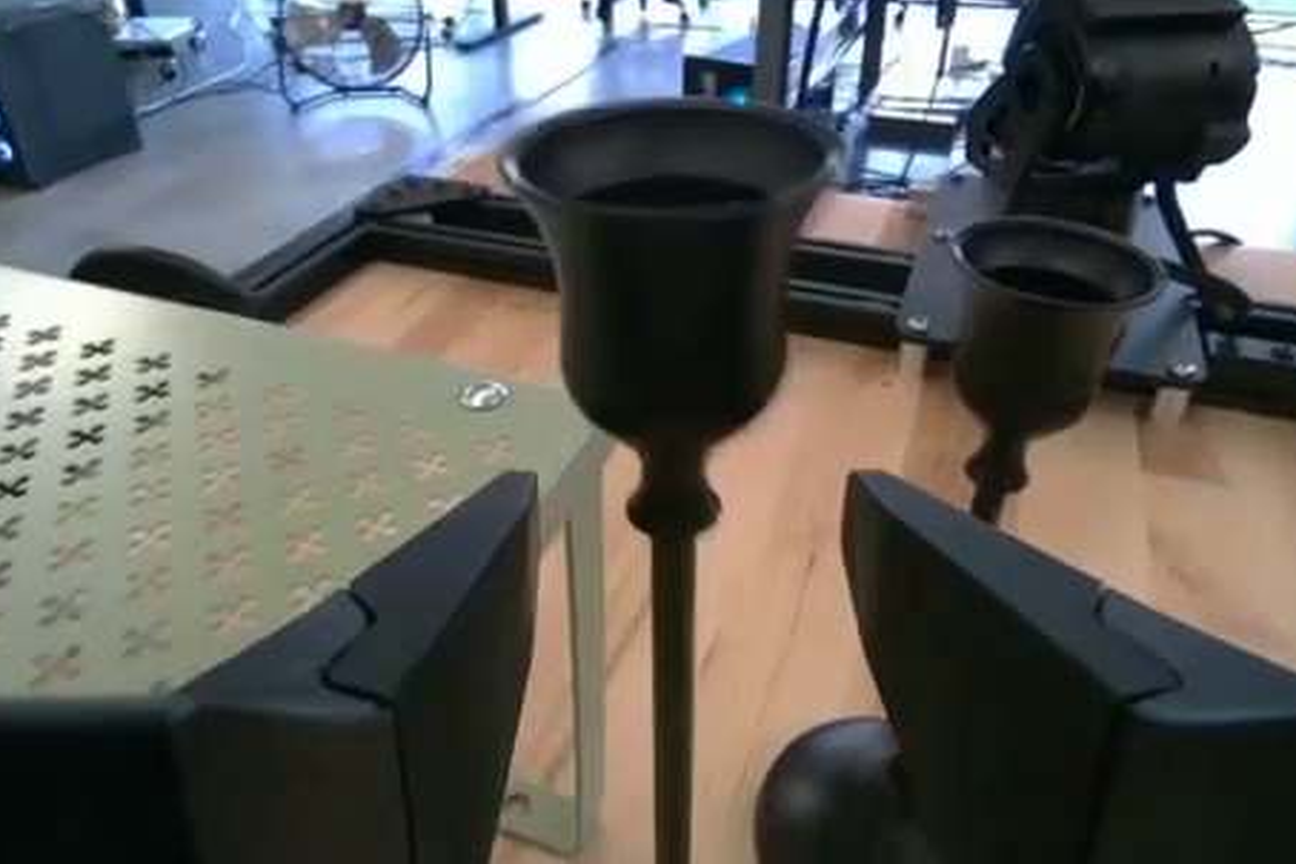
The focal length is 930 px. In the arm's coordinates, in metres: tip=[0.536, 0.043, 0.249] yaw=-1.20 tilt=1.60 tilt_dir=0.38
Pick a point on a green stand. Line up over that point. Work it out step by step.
Green stand: pixel (32, 453)
Going straight down, the gripper lands at: (698, 520)
Error right in the image: about -0.114 m
Error up in the image: about 0.052 m
Image right, in the arm's axes = (cos(yaw), sin(yaw)) = (cos(-1.20), sin(-1.20)) = (0.362, -0.932)
Image up, in the arm's axes = (-sin(yaw), cos(yaw)) = (0.932, 0.362)
Move = error right * image right + error up * image up = -0.114 * (0.362, -0.932) + 0.052 * (0.932, 0.362) = (0.007, 0.125) m
Goal = tip + move = (0.536, 0.043) + (0.007, 0.125) = (0.543, 0.168) m
Length of the move = sqrt(0.007^2 + 0.125^2) = 0.125 m
Lined up before the move (within 0.02 m)? 0.125 >= 0.02, so no
